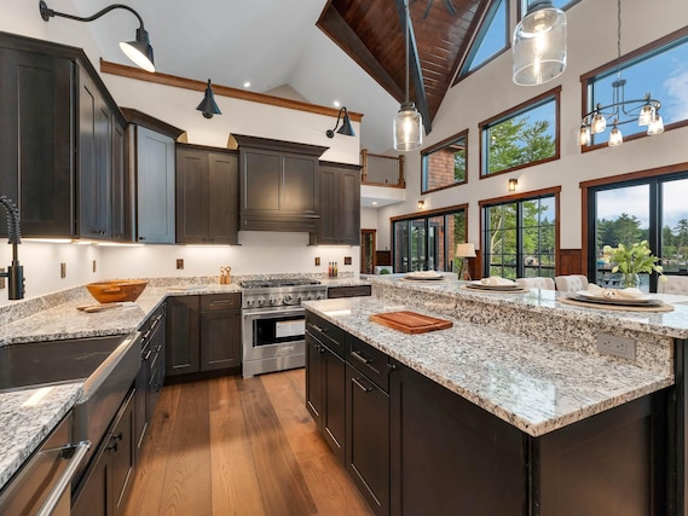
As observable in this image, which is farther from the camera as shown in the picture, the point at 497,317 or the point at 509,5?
the point at 509,5

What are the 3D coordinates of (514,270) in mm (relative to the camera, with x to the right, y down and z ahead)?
(3278, 234, 6064)

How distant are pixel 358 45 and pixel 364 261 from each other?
653 cm

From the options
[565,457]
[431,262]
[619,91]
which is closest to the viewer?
[565,457]

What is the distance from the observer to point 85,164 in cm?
205

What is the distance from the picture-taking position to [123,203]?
2954 mm

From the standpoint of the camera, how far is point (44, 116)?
6.14 feet

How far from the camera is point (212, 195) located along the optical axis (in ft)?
12.5

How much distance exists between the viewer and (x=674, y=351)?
1.00m

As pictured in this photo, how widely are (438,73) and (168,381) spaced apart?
299 inches

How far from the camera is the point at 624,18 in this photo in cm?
435

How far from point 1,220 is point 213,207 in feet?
6.65

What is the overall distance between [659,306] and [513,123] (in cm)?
593

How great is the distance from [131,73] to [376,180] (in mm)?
6470

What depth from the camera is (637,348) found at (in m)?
1.09

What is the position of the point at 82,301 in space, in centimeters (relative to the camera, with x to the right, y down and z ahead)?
(-210, 35, 272)

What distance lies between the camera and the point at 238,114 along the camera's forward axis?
418cm

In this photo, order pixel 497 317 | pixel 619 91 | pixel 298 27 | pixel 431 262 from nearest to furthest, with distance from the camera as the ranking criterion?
pixel 497 317 → pixel 619 91 → pixel 298 27 → pixel 431 262

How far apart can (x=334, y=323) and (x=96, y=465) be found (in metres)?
1.17

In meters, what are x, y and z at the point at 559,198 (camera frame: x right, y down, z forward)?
(3.56, -0.97, 5.18)

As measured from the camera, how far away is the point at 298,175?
13.3 ft

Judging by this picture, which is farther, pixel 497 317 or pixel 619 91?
pixel 619 91

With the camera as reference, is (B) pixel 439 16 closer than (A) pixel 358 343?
No
